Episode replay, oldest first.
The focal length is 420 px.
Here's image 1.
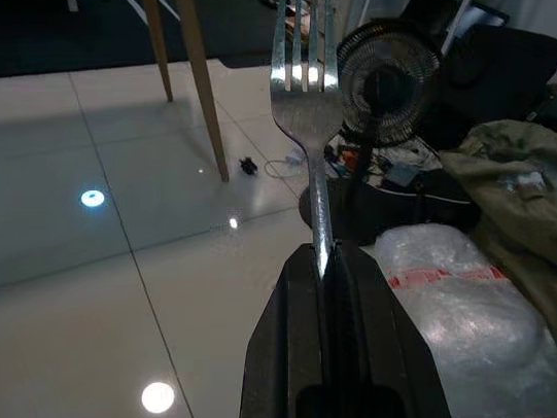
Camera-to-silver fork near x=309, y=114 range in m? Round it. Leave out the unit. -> 0.13
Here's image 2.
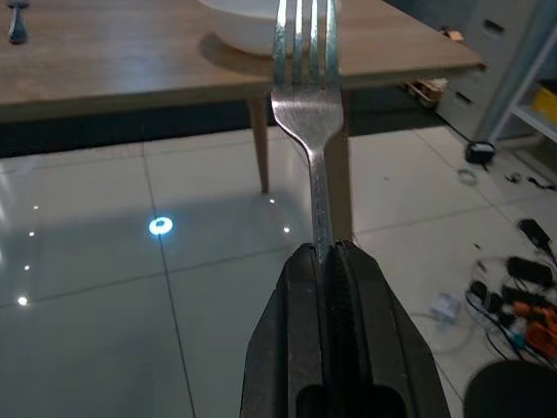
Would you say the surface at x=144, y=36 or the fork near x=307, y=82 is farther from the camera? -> surface at x=144, y=36
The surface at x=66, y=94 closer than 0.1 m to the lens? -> No.
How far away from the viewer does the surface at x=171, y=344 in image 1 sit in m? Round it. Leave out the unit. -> 0.92
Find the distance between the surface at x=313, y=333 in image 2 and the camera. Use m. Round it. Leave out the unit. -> 0.07
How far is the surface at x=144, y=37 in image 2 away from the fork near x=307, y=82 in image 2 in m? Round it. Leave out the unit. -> 0.35
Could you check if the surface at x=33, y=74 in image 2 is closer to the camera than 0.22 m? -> No.
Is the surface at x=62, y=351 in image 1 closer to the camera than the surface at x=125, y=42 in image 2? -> No.
